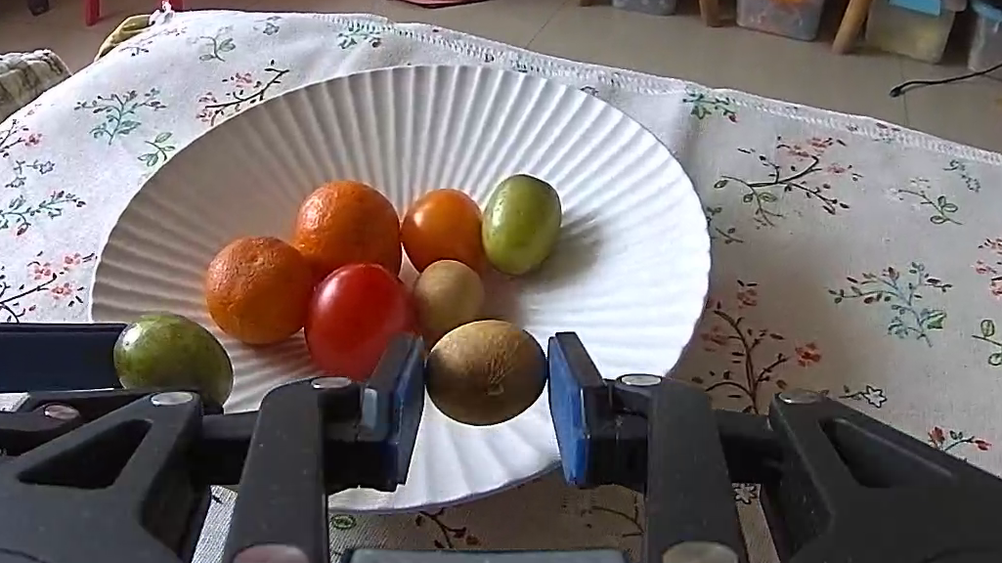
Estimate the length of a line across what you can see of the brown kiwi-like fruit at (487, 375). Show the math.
Physical span ≈ 1.9 cm
Endpoints: (487, 320), (487, 425)
Apparent span = 425 - 320 = 105 px
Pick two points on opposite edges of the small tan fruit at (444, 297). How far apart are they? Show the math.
Physical span ≈ 2.4 cm
Endpoints: (415, 312), (481, 279)
Apparent span = sqrt((481 - 415)^2 + (312 - 279)^2) = 74 px
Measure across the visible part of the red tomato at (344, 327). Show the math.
Physical span ≈ 3.7 cm
Endpoints: (314, 362), (392, 273)
Apparent span = sqrt((392 - 314)^2 + (362 - 273)^2) = 118 px
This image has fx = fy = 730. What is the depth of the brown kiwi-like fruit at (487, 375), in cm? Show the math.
Distance = focal length * physical span / apparent span = 730 * 1.9 / 105 = 13.2 cm
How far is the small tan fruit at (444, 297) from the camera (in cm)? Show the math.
Distance = focal length * physical span / apparent span = 730 * 2.4 / 74 = 23.7 cm
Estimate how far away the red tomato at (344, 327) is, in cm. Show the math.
Distance = focal length * physical span / apparent span = 730 * 3.7 / 118 = 22.9 cm
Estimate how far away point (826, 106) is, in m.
0.94
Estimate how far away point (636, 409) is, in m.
0.10
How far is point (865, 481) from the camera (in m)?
0.07
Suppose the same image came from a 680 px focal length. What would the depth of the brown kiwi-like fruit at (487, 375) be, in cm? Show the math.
Distance = focal length * physical span / apparent span = 680 * 1.9 / 105 = 12.3 cm
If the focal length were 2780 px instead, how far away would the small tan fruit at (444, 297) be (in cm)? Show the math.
Distance = focal length * physical span / apparent span = 2780 * 2.4 / 74 = 90.2 cm
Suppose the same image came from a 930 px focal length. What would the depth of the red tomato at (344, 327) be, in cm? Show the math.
Distance = focal length * physical span / apparent span = 930 * 3.7 / 118 = 29.2 cm
